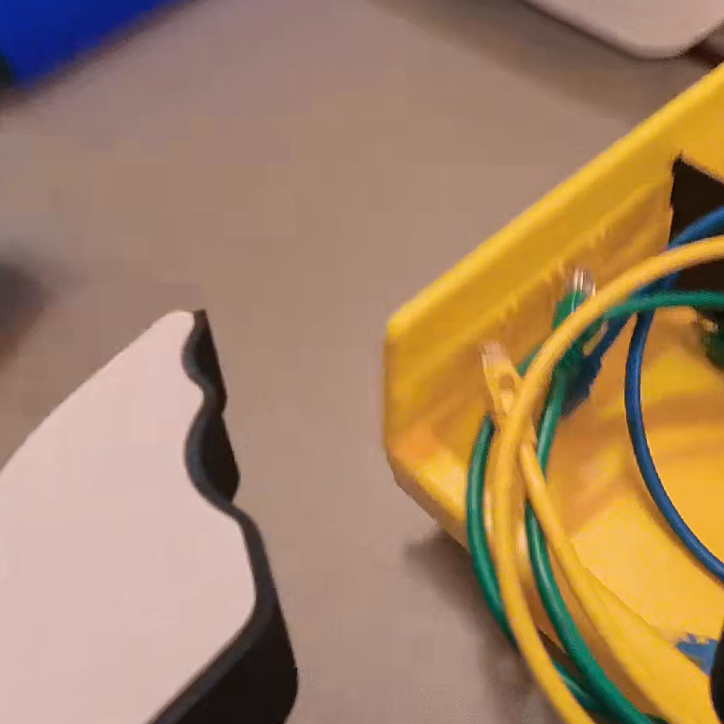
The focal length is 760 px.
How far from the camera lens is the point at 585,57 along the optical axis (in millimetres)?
446

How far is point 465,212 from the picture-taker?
15.32 inches

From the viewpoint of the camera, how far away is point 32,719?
0.07m

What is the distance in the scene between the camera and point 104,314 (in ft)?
1.28

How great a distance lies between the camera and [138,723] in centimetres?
6.8

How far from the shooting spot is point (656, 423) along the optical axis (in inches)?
11.65

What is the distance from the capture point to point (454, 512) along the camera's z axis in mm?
243

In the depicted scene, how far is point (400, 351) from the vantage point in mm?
228

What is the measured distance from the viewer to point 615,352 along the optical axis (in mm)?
319
